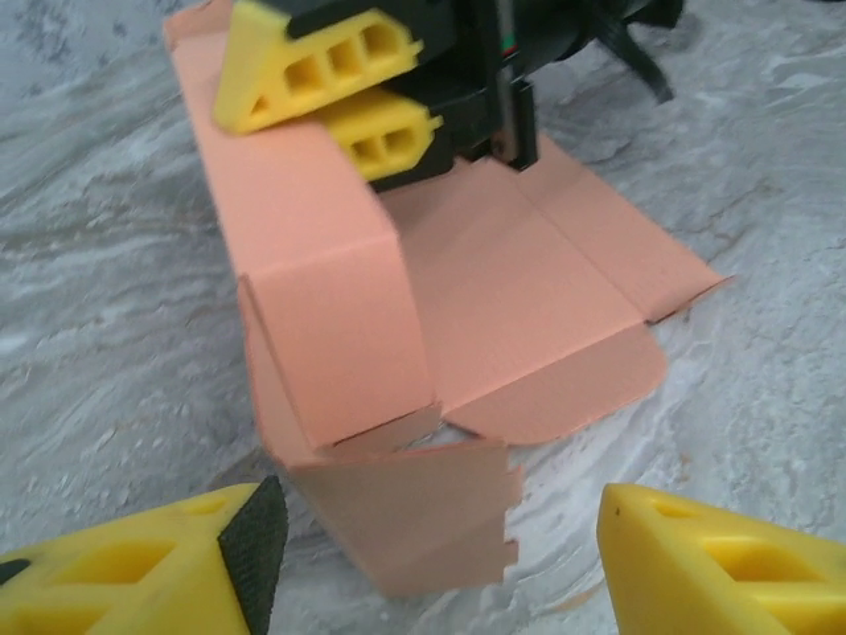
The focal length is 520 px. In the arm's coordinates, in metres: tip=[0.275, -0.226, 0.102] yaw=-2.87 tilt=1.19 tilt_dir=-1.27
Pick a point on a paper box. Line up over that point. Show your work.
Paper box: pixel (485, 296)
Where the gripper would land: (461, 626)
Gap right in the image ≈ 0.017 m
Gap up in the image ≈ 0.134 m
Image right, in the arm's axes = (cos(yaw), sin(yaw)) = (cos(-2.87), sin(-2.87)) = (-0.963, -0.268)
Image up, in the arm's axes = (-sin(yaw), cos(yaw)) = (0.268, -0.963)
Move = gap right · image right + gap up · image up = 0.017 · (-0.963, -0.268) + 0.134 · (0.268, -0.963) = (0.020, -0.134) m
Goal = tip + move = (0.275, -0.226) + (0.020, -0.134) = (0.295, -0.360) m
Distance to move = √(0.020² + (-0.134)²) = 0.135 m
Lined up to begin with (within 0.02 m)? 0.135 ≥ 0.02, so no
